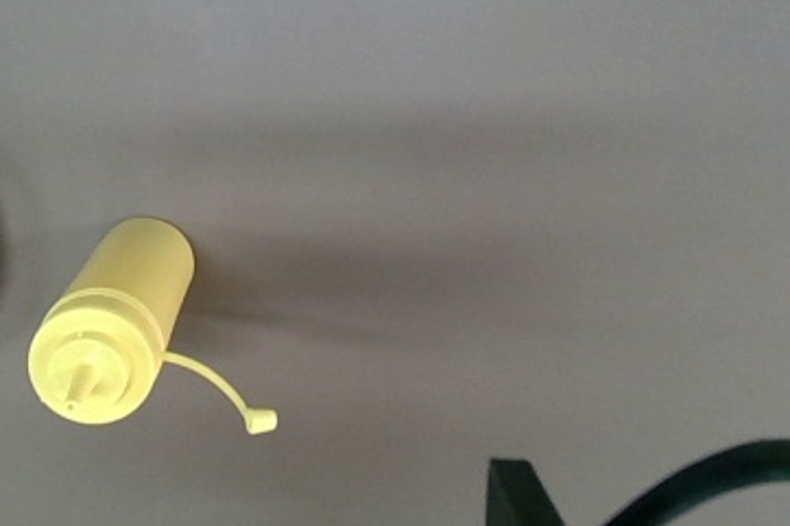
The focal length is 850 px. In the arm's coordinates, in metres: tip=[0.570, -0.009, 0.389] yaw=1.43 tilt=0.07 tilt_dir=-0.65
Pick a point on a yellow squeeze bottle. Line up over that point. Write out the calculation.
Yellow squeeze bottle: at (101, 341)
Where the gripper would land: (300, 154)
Error right in the image ~ -0.090 m
Error up in the image ~ -0.062 m
Image right, in the arm's axes = (cos(yaw), sin(yaw)) = (cos(1.43), sin(1.43)) = (0.140, 0.990)
Image up, in the arm's axes = (-sin(yaw), cos(yaw)) = (-0.990, 0.140)
Move = error right * image right + error up * image up = -0.090 * (0.140, 0.990) + (-0.062) * (-0.990, 0.140) = (0.049, -0.098) m
Target = tip + move = (0.570, -0.009) + (0.049, -0.098) = (0.619, -0.107) m
Length of the move = sqrt(0.049**2 + (-0.098)**2) = 0.110 m
Lined up before moving (within 0.02 m)? 0.110 >= 0.02, so no
